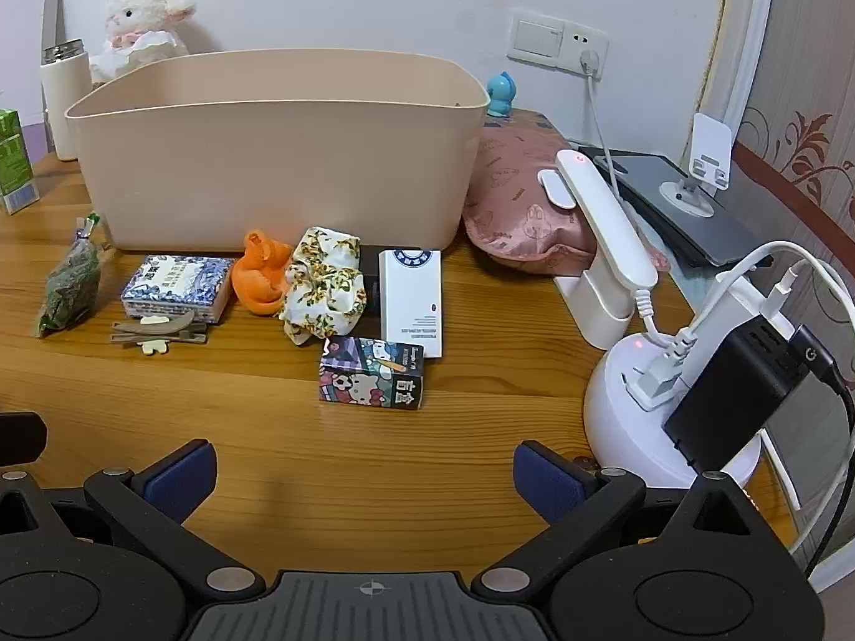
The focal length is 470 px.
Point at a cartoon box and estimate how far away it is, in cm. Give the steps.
Location: (358, 370)
Opposite edges: (320, 367), (422, 377)
Size in the image = sqrt((422 - 320)^2 + (377 - 367)^2) = 102 px
Physical size ≈ 5.0 cm
Distance from the camera = focal length * physical size / size in the image = 470 * 5.0 / 102 = 23.0 cm
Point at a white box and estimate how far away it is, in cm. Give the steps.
Location: (410, 274)
Opposite edges: (380, 304), (440, 302)
Size in the image = sqrt((440 - 380)^2 + (304 - 302)^2) = 60 px
Physical size ≈ 3.3 cm
Distance from the camera = focal length * physical size / size in the image = 470 * 3.3 / 60 = 25.9 cm
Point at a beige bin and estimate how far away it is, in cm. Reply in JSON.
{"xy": [199, 150], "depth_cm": 25.4}
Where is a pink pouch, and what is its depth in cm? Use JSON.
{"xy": [510, 218], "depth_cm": 30.2}
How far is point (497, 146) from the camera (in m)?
0.363
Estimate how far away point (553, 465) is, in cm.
10.7
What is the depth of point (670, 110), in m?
0.668
